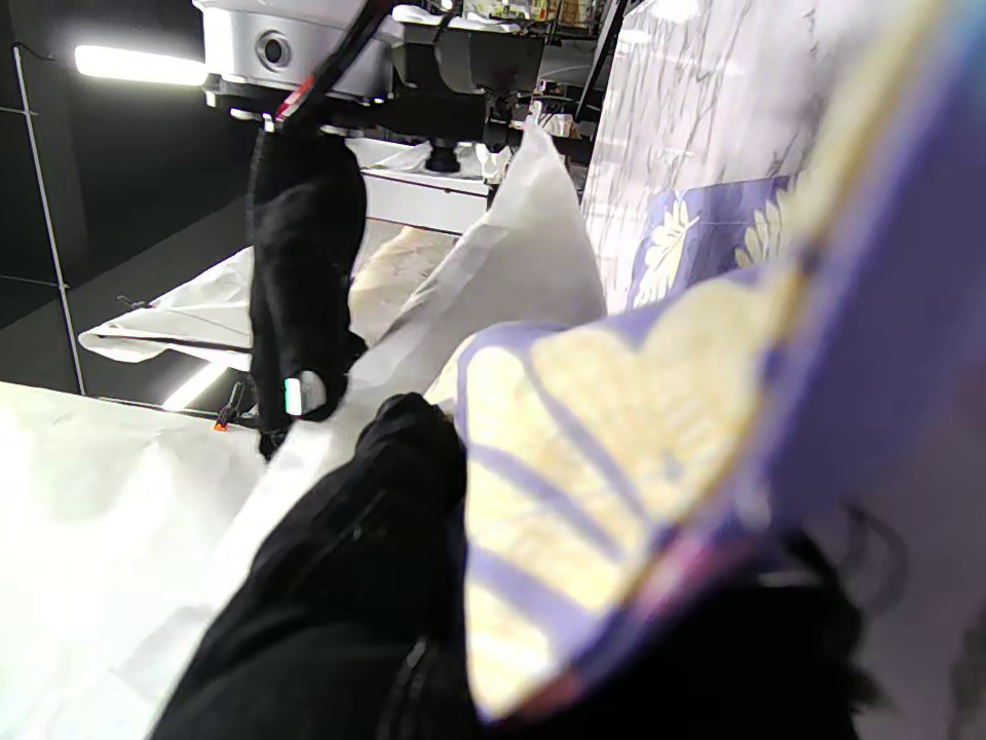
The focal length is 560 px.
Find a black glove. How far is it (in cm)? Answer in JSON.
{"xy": [308, 183], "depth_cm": 24.1}
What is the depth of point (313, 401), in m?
0.214
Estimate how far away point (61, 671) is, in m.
0.692
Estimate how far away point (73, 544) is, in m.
0.810
